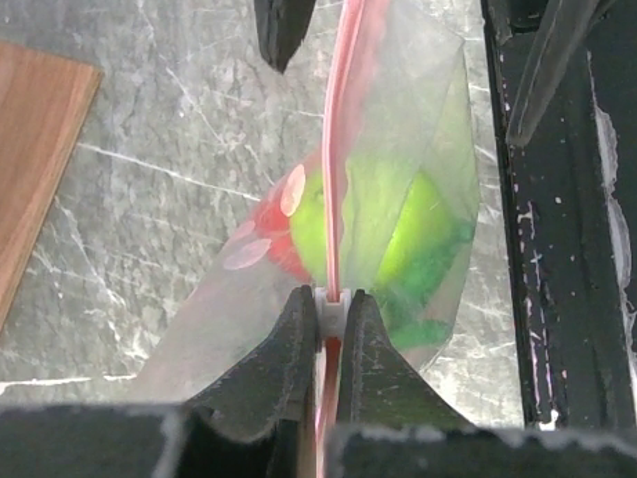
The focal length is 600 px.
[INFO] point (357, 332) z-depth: 0.111 m
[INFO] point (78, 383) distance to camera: 0.490 m
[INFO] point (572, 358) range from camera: 0.384 m
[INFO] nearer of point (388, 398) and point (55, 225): point (388, 398)
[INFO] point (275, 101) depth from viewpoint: 0.482 m
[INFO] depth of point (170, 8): 0.527 m
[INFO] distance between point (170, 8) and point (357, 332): 0.488 m
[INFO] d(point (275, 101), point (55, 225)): 0.216 m
